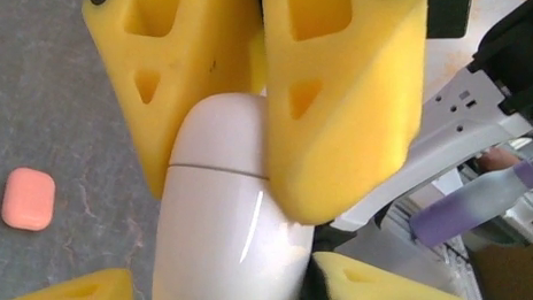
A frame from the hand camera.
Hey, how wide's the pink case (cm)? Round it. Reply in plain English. 4 centimeters wide.
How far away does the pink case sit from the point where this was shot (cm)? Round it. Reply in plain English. Looks like 41 centimeters.
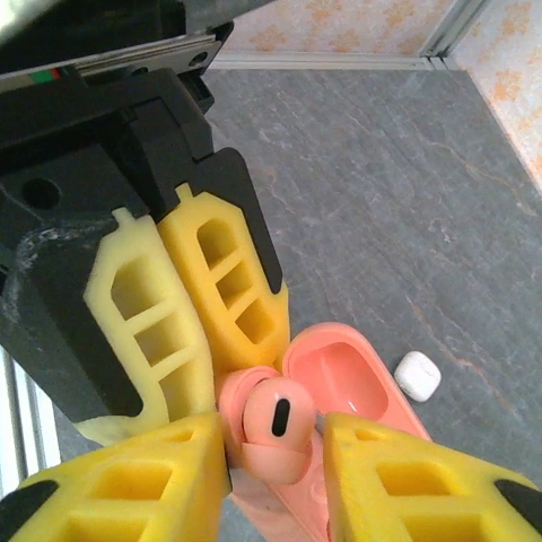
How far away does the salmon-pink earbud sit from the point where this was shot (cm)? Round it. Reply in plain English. Looks like 9 centimeters.
